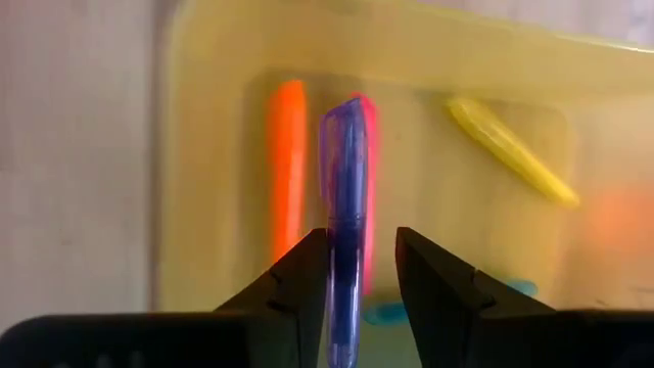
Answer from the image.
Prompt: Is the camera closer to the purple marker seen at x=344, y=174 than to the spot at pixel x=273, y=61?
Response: yep

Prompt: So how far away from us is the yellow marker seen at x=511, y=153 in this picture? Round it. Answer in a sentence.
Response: It's about 16 cm away.

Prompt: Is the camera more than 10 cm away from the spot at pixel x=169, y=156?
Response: yep

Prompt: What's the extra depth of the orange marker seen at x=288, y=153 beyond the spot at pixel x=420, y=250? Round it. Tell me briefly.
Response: by 5 cm

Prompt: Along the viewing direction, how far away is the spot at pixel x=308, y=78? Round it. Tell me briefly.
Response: Maybe 14 cm.

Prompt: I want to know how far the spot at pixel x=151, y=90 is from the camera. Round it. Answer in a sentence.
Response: That's 13 cm.

